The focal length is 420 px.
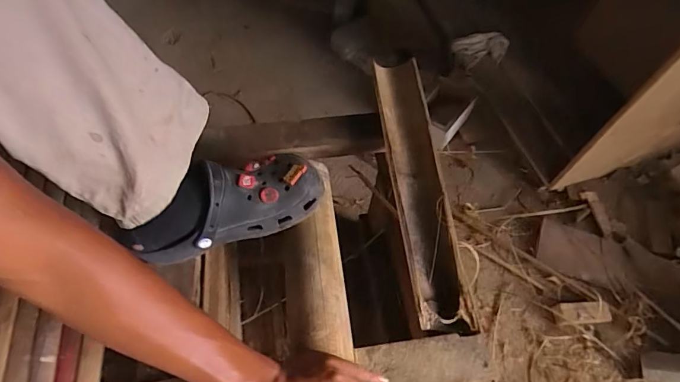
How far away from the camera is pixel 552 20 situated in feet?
5.208

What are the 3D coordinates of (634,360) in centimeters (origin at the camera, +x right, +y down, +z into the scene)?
(64.9, 37.3, 92.5)

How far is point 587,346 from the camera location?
3.131 feet

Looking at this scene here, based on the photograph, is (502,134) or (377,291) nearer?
(377,291)

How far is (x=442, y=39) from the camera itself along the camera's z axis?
1336 millimetres

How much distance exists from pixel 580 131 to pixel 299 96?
89.4 centimetres

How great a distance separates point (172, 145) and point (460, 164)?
34.73 inches

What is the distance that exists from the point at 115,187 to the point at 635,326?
109.6 centimetres

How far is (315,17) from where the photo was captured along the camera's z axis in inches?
58.39

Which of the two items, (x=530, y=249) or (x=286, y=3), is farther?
(x=286, y=3)

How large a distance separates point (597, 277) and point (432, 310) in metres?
0.710

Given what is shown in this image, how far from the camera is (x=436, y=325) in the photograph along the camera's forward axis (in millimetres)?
528

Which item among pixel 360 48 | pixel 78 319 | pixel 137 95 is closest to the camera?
pixel 78 319

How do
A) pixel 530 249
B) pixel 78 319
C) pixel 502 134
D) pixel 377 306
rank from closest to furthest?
pixel 78 319 → pixel 377 306 → pixel 530 249 → pixel 502 134

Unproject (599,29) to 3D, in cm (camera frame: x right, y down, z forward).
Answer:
(97.0, -60.2, 156.8)

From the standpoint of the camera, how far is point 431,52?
4.405 ft

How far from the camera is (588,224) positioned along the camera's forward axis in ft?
3.671

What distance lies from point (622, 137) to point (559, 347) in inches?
20.09

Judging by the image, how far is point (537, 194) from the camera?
1.143 m

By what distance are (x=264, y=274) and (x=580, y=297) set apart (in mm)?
755

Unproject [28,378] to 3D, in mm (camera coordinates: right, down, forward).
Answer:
(-342, 206, 460)

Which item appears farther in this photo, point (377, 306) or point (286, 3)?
point (286, 3)

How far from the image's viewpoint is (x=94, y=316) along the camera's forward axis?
0.326 meters
